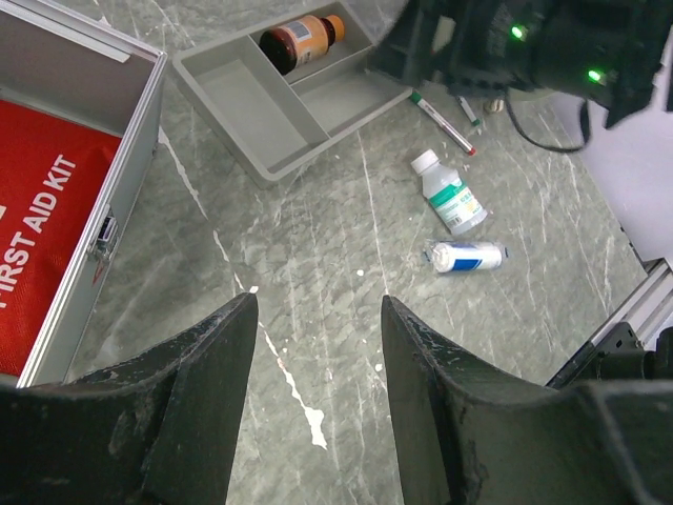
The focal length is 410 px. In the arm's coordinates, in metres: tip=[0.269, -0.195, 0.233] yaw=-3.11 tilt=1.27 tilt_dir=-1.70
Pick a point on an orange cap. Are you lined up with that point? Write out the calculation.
Orange cap: pixel (340, 28)
Spot straight below the gripper: (222, 363)
Gap right in the picture ≈ 0.085 m
Gap up in the picture ≈ 0.368 m
Picture right, in the arm's axes = (cos(yaw), sin(yaw)) = (cos(-3.11), sin(-3.11)) = (-1.000, -0.032)
Picture up, in the arm's axes = (-sin(yaw), cos(yaw)) = (0.032, -1.000)
Move = gap right × picture right + gap up × picture up = 0.085 × (-1.000, -0.032) + 0.368 × (0.032, -1.000) = (-0.073, -0.371) m
Target = tip + move = (0.269, -0.195) + (-0.073, -0.371) = (0.196, -0.566) m
Distance to move = √((-0.073)² + (-0.371)²) = 0.378 m
Lined up (within 0.02 m)? 0.378 ≥ 0.02, so no
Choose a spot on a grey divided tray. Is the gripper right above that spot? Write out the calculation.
Grey divided tray: pixel (274, 120)
Spot straight below the gripper: (222, 363)
Gap right in the picture ≈ 0.028 m
Gap up in the picture ≈ 0.246 m
Picture right, in the arm's axes = (cos(yaw), sin(yaw)) = (cos(-3.11), sin(-3.11)) = (-1.000, -0.032)
Picture up, in the arm's axes = (-sin(yaw), cos(yaw)) = (0.032, -1.000)
Move = gap right × picture right + gap up × picture up = 0.028 × (-1.000, -0.032) + 0.246 × (0.032, -1.000) = (-0.020, -0.247) m
Target = tip + move = (0.269, -0.195) + (-0.020, -0.247) = (0.249, -0.442) m
Distance to move = √((-0.020)² + (-0.247)²) = 0.248 m
Lined up (within 0.02 m)? 0.248 ≥ 0.02, so no
